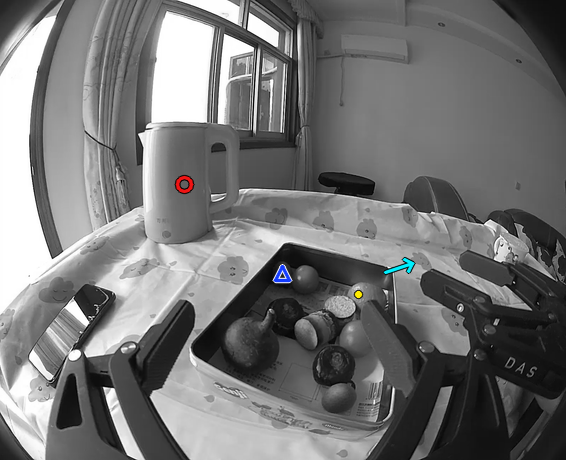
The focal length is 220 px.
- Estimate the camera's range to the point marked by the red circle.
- 33.3 centimetres.
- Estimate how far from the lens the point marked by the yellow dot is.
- 21.2 centimetres from the camera.
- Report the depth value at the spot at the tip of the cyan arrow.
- Close to 33.8 centimetres.
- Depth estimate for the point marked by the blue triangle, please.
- It's about 26.4 centimetres away.
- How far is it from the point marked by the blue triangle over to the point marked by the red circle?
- roughly 22.3 centimetres
